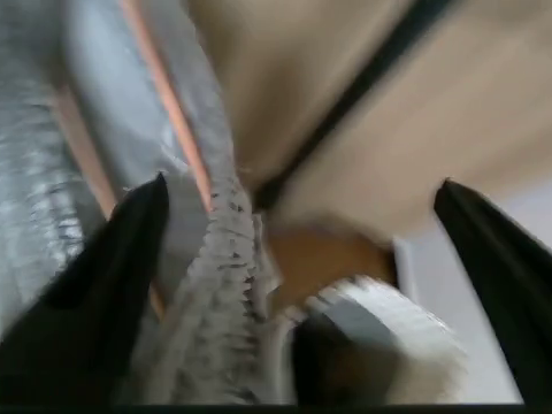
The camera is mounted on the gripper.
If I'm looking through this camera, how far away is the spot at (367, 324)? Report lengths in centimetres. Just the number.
88
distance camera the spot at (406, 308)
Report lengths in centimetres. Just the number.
75
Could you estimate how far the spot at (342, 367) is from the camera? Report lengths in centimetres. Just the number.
98
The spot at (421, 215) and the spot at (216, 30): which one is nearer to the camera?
spot at (216, 30)
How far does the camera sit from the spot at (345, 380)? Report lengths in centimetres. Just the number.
97
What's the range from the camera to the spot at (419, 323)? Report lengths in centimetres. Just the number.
78
